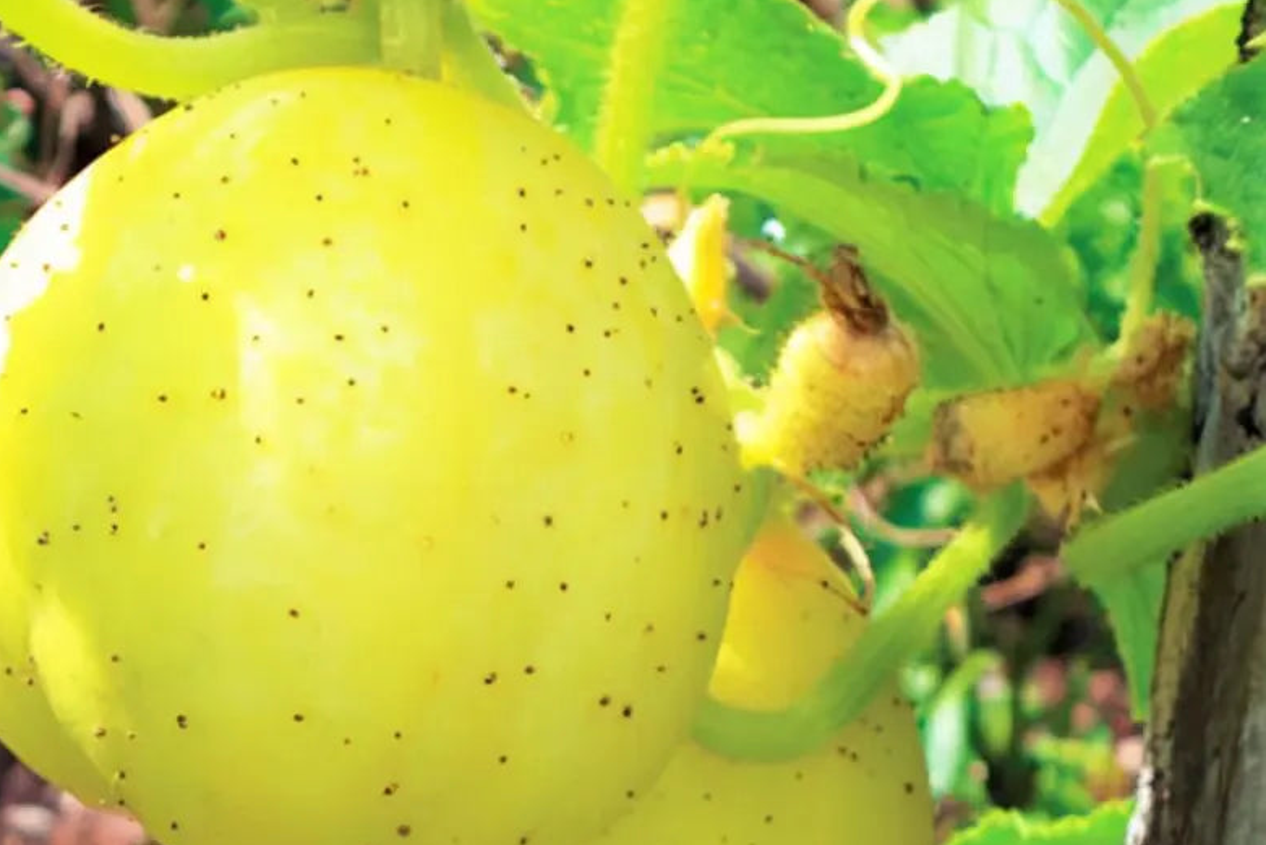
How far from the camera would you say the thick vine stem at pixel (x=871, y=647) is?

~0.362 metres

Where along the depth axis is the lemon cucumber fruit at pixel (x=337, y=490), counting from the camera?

~0.298 metres

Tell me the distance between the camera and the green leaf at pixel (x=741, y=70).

~0.382 metres

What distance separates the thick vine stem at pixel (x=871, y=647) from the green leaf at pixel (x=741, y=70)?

~0.068 metres

